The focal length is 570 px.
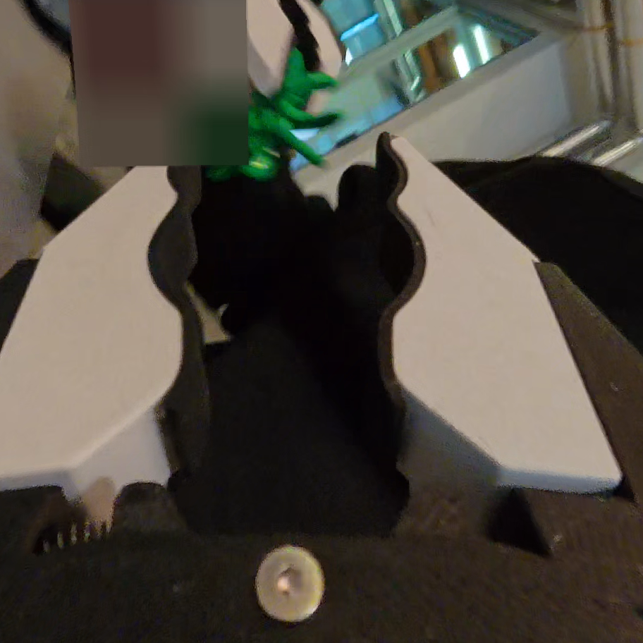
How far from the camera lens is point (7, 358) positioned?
0.253ft

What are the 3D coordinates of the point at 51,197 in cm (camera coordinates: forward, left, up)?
(37.2, 18.5, 8.8)

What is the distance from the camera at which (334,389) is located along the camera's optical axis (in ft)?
0.959

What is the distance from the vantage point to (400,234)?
103 mm

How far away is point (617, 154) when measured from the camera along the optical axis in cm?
300.8

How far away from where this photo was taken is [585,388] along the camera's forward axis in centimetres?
7.7

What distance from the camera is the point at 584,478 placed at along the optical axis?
0.228 ft

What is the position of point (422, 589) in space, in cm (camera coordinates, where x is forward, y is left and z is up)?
(5.7, -0.9, -2.2)

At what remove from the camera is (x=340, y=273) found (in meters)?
0.340

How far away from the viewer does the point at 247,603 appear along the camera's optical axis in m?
0.055

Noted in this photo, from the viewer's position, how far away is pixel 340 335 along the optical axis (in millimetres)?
308

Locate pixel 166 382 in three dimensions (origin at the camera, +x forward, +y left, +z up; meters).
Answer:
(0.075, 0.020, -0.007)
